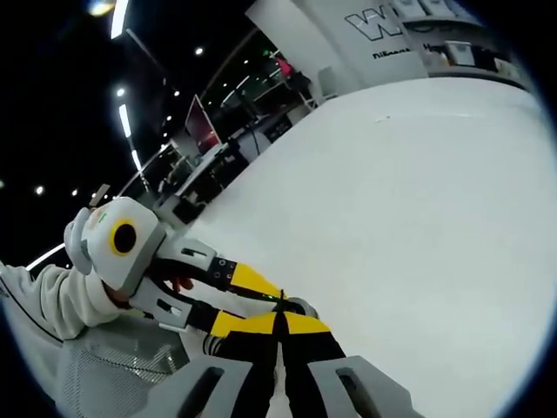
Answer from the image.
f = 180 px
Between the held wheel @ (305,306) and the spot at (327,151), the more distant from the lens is the spot at (327,151).
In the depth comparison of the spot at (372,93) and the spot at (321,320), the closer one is the spot at (321,320).
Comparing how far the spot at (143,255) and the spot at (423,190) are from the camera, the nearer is the spot at (143,255).
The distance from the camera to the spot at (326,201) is 10 inches.
